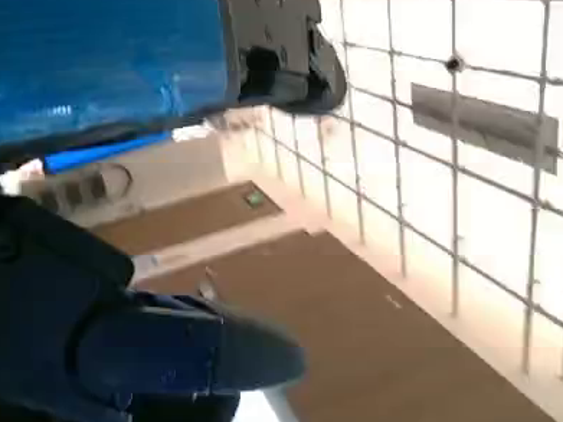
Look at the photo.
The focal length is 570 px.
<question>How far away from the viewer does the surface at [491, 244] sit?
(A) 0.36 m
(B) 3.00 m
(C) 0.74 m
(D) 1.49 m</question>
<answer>B</answer>
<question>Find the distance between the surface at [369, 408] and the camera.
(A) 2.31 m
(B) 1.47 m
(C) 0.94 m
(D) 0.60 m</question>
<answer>A</answer>
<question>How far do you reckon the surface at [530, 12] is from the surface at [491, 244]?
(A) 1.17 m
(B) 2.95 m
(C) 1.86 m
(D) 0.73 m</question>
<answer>A</answer>
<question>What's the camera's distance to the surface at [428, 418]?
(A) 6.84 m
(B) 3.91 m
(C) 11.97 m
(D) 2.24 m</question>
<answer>D</answer>
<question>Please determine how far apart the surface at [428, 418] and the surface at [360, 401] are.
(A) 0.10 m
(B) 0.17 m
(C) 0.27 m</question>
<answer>C</answer>
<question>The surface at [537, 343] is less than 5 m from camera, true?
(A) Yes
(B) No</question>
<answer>A</answer>
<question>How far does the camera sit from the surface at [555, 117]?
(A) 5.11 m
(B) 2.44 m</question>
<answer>B</answer>
